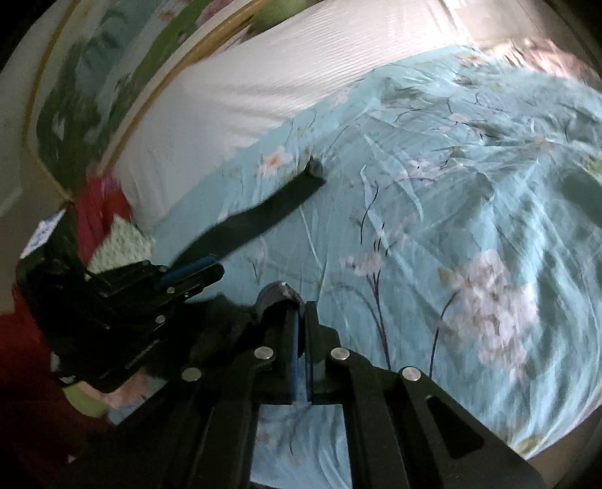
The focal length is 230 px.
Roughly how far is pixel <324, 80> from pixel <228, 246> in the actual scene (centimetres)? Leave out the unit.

49.7

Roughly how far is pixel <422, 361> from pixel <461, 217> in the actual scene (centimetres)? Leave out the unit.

10.6

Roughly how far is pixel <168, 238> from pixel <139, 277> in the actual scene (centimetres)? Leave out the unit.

62.9

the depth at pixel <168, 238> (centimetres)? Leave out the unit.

70.2

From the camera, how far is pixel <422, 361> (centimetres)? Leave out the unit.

10.5

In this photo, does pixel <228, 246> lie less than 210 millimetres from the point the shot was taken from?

No.

